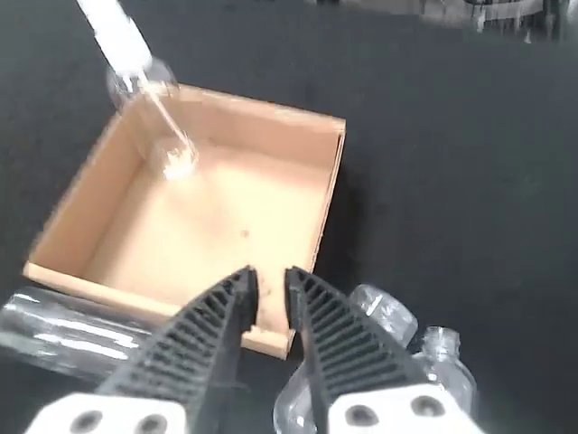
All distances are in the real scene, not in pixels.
The distance from the spot at (x=167, y=287) to the spot at (x=111, y=276) is 3.8 cm.
The depth at the spot at (x=167, y=287) is 26.5 cm.
The z-distance from the camera to the spot at (x=571, y=287) is 26.7 cm.
The estimated depth of the spot at (x=465, y=213) from the camera is 28.7 cm.
The 3D distance between the spot at (x=372, y=283) and the spot at (x=430, y=147) comes to 11.5 cm.
